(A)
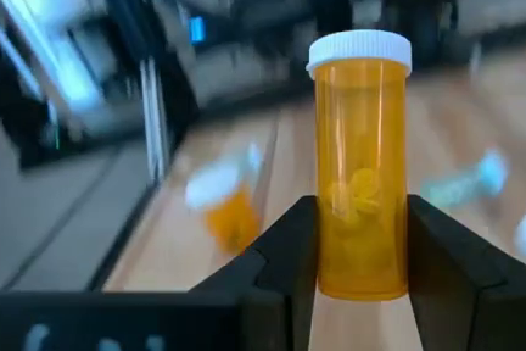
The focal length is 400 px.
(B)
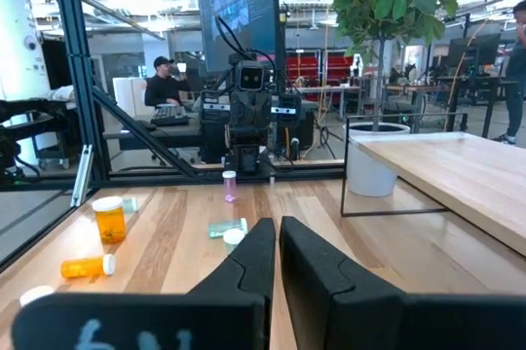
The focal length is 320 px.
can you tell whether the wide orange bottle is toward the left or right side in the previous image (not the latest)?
Right
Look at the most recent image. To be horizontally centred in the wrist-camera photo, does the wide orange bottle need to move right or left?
Right
